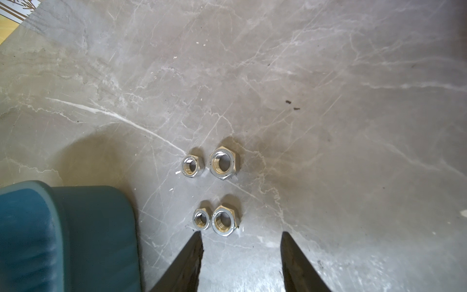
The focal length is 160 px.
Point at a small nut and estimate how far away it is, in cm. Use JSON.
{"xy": [193, 163], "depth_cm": 15.9}
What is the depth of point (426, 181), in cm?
10.6
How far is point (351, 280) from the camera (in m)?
0.114
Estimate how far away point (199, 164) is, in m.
0.150
